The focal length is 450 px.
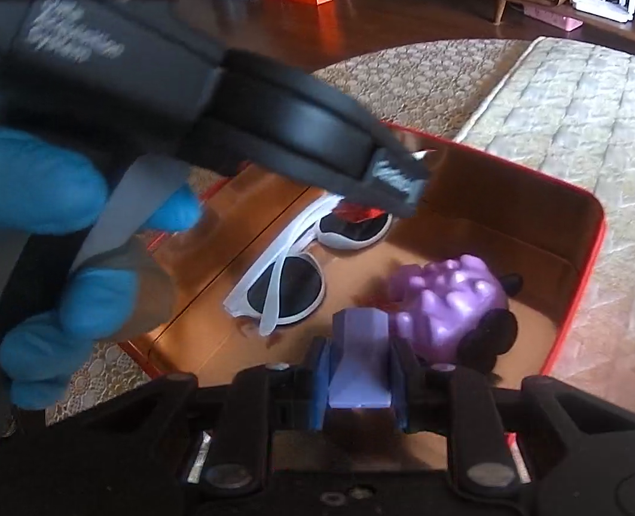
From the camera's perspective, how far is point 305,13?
1896mm

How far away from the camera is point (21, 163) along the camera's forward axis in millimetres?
71

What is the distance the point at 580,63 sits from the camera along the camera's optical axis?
1.159 feet

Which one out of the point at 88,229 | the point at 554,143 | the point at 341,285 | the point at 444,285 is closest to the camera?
the point at 88,229

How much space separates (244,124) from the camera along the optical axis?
8.3 centimetres

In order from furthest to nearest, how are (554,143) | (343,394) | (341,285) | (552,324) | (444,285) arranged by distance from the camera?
(554,143), (341,285), (552,324), (444,285), (343,394)

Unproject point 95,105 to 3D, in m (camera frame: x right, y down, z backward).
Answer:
(-0.041, -0.027, -0.070)

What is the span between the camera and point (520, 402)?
83 millimetres

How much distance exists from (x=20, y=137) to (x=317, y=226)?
19.9 centimetres

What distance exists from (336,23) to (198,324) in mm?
1833

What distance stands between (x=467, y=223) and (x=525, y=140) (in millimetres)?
115

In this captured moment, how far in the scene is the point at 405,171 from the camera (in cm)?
10.0

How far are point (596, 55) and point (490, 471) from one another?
1.519 feet

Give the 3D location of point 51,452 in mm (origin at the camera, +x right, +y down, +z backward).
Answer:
(-44, 31, -58)

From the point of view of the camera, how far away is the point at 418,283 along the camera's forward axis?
18.4 centimetres

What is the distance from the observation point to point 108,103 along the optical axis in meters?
0.070

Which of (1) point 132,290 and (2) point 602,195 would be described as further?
(2) point 602,195

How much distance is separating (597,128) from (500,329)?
0.809 ft

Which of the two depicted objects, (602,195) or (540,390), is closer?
(540,390)

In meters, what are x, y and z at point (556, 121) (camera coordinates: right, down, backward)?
(0.196, -0.114, -0.318)

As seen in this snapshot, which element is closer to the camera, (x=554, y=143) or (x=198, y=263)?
(x=198, y=263)

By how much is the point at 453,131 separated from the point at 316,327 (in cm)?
20.5

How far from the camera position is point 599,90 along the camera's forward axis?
12.91 inches
